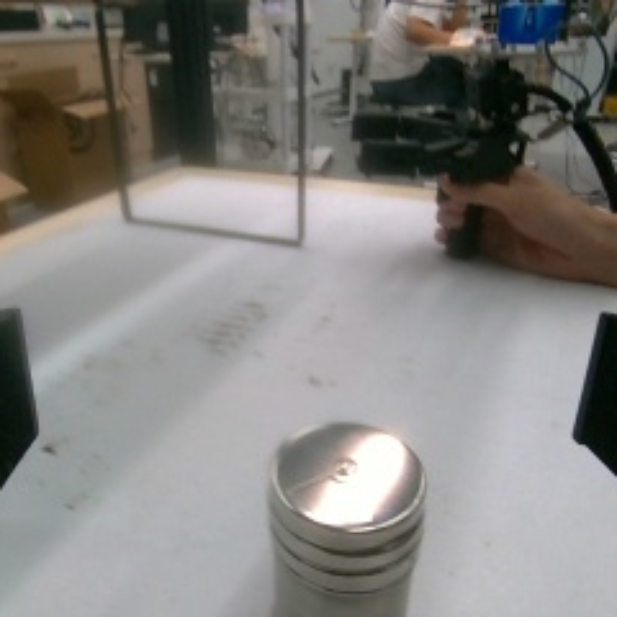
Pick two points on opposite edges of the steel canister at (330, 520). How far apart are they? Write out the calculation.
True size ≈ 3.8 cm
Endpoints: (271, 520), (420, 520)
Apparent size = 420 - 271 = 149 px
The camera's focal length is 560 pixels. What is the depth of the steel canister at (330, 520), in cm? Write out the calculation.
Depth = focal length · true size / apparent size = 560 · 3.8 / 149 = 14.3 cm
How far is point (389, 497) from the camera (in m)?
0.14
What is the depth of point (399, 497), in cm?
14.2
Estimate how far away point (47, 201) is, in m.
2.85
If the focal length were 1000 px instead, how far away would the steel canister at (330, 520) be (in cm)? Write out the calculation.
Depth = focal length · true size / apparent size = 1000 · 3.8 / 149 = 25.5 cm
